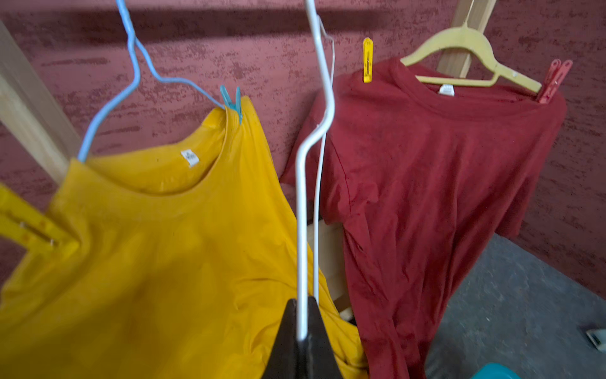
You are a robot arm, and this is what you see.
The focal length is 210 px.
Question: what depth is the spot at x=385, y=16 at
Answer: 0.445 meters

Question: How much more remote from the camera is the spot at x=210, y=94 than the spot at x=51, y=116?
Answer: 0.188 meters

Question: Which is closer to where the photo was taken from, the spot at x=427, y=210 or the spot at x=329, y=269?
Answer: the spot at x=427, y=210

